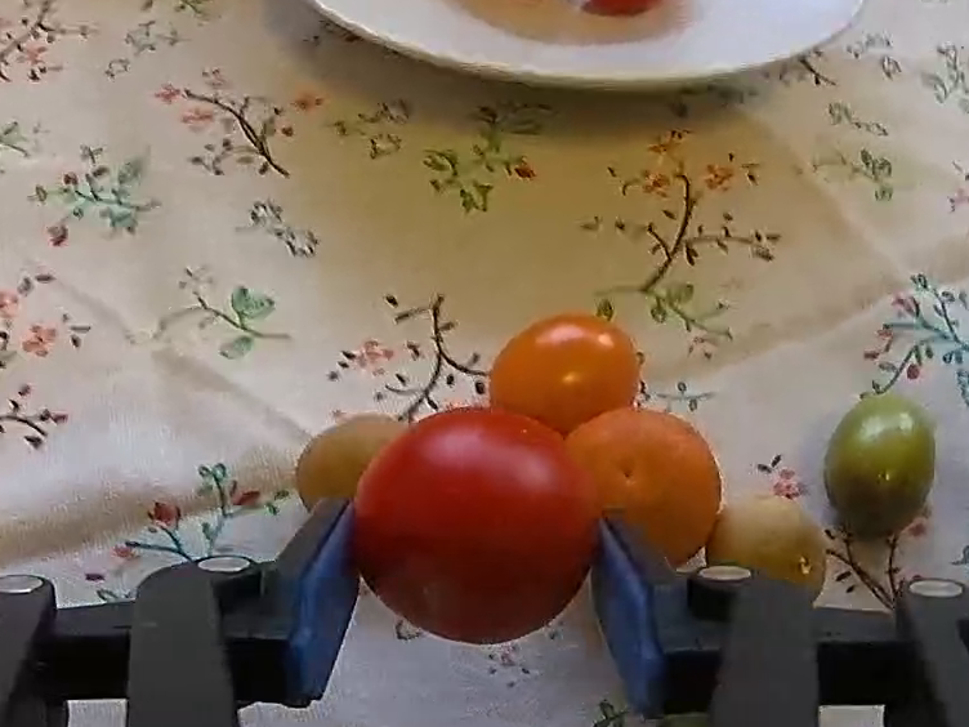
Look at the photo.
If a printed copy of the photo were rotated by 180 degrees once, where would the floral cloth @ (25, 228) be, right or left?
right
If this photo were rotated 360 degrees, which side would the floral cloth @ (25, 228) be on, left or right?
left
